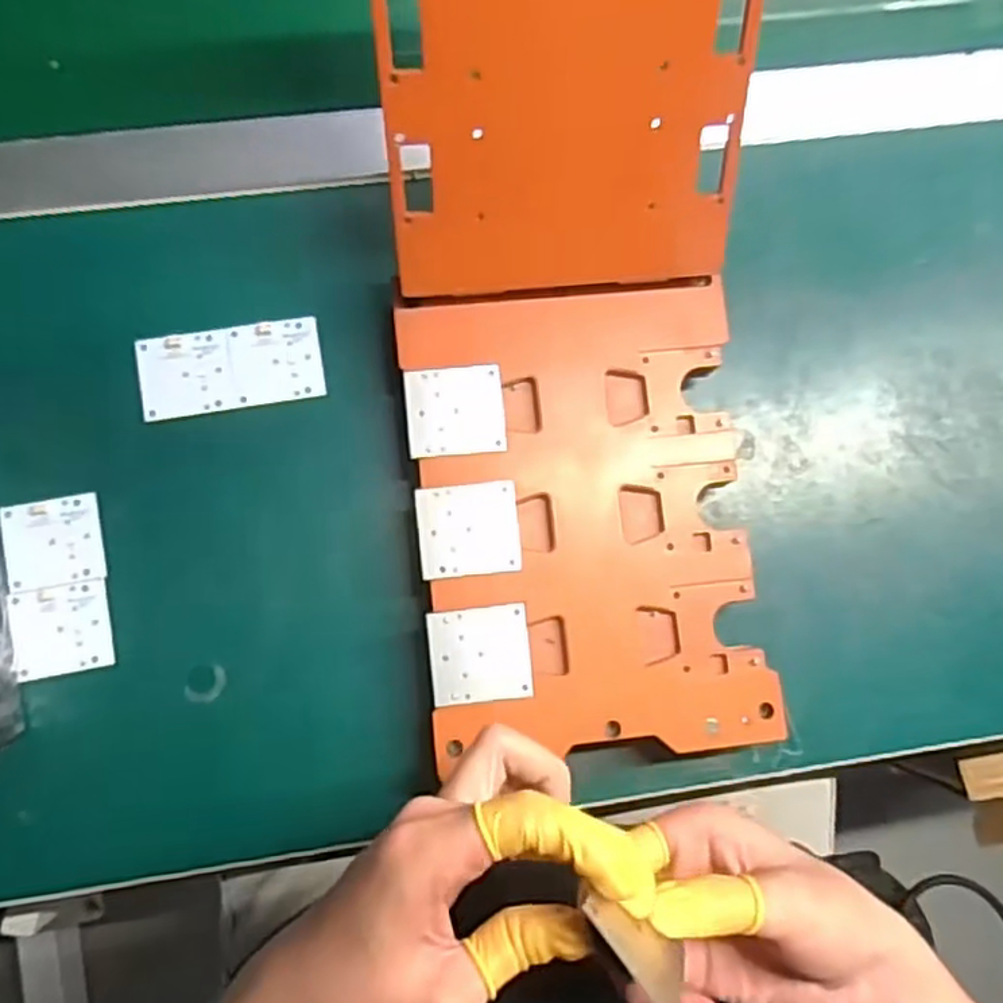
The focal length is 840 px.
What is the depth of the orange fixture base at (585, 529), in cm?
43.4
